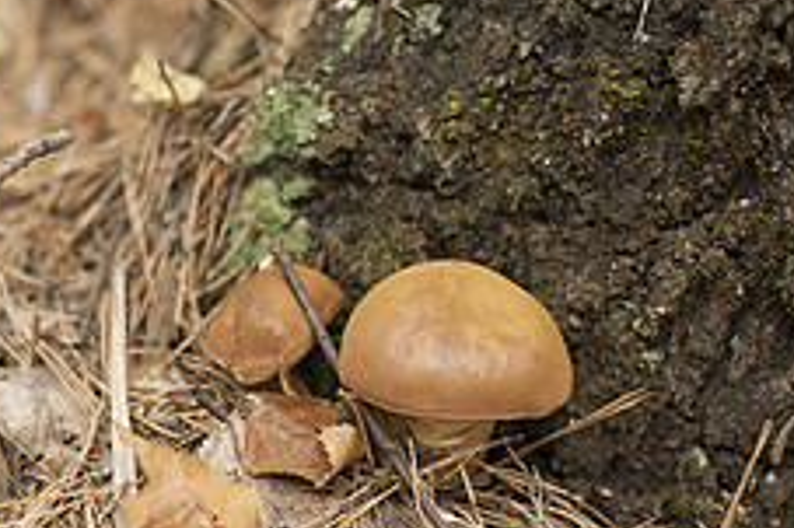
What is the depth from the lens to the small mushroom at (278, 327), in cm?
37.2
